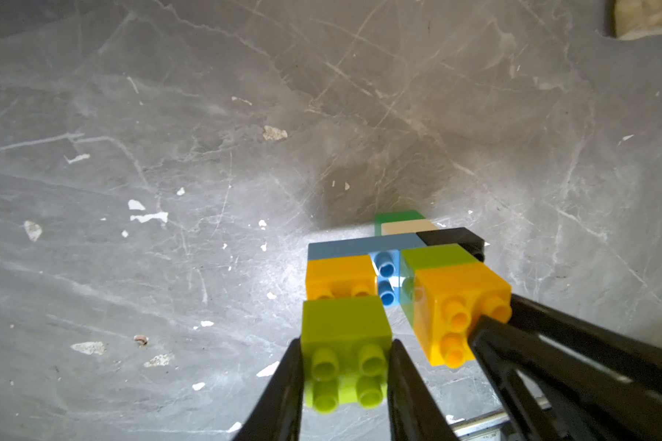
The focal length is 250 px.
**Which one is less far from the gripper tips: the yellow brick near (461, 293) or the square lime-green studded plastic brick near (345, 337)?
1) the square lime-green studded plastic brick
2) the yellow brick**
1) the square lime-green studded plastic brick

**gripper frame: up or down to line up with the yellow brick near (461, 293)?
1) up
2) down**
1) up

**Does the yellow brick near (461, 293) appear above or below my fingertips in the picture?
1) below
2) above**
2) above

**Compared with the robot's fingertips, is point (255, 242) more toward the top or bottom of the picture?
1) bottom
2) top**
2) top

